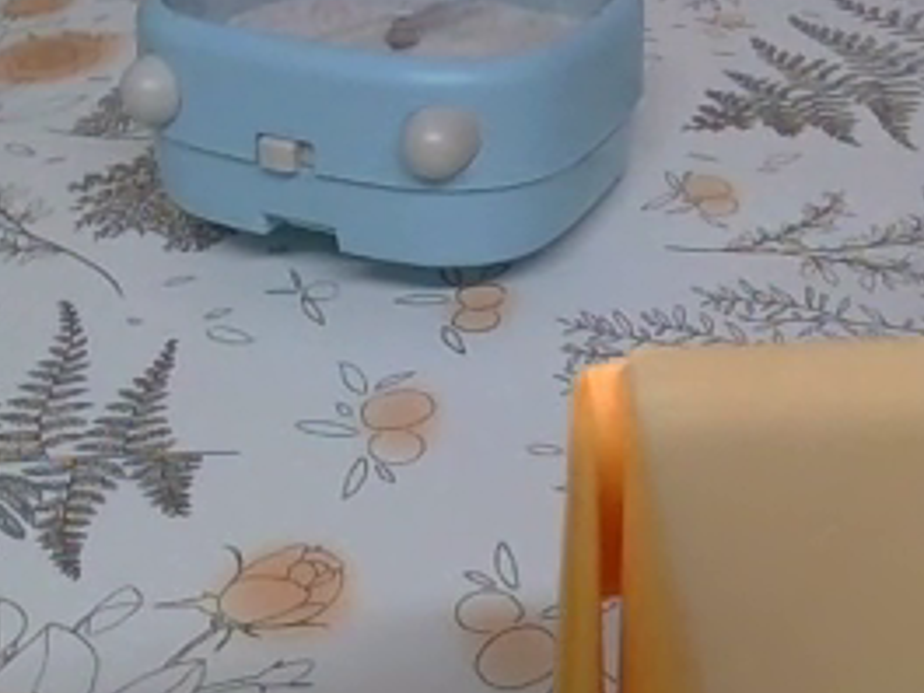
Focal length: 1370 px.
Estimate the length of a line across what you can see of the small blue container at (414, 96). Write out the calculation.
Real size: about 9.5 cm
Edges: (142, 52), (629, 133)
Apparent size = sqrt((629 - 142)^2 + (133 - 52)^2) = 494 px
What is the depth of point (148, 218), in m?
0.29
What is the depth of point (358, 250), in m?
0.26
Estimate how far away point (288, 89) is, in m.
0.24
